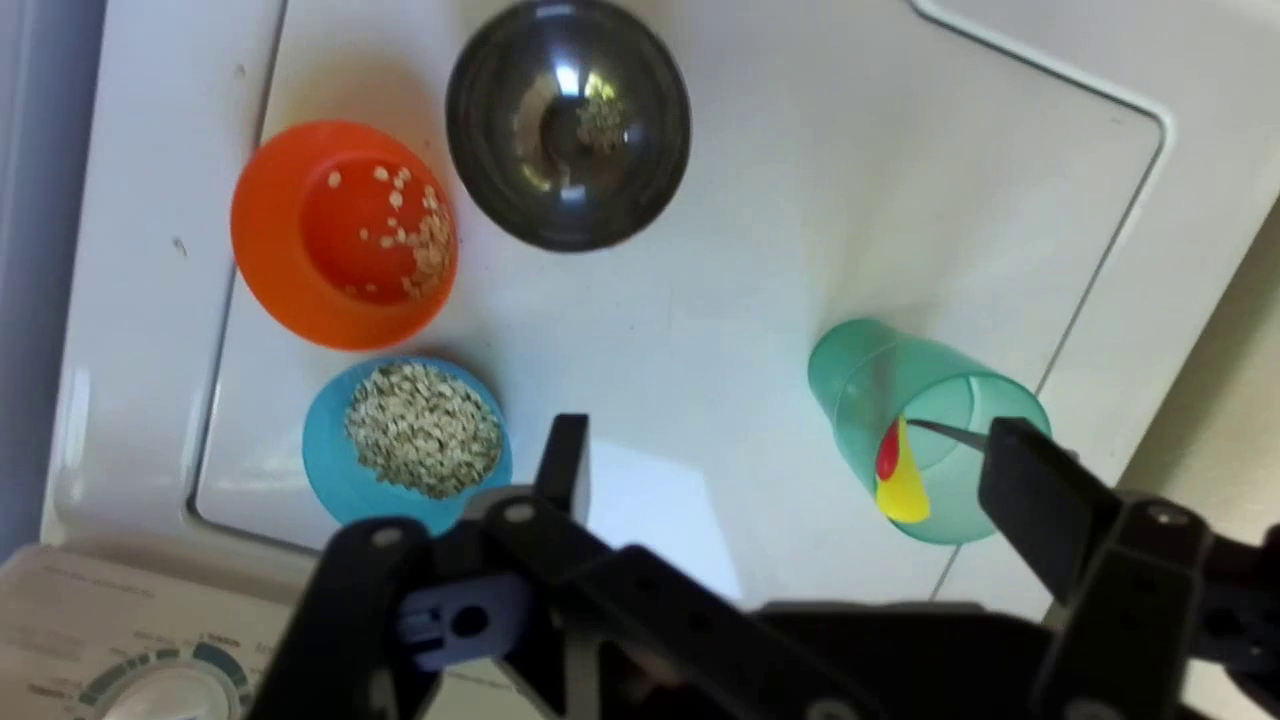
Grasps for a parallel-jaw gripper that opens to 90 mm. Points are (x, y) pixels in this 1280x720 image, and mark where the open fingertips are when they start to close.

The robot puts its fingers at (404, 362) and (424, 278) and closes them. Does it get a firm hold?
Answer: No

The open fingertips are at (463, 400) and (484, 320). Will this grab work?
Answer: No

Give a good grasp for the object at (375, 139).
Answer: [[226, 268], [323, 238]]

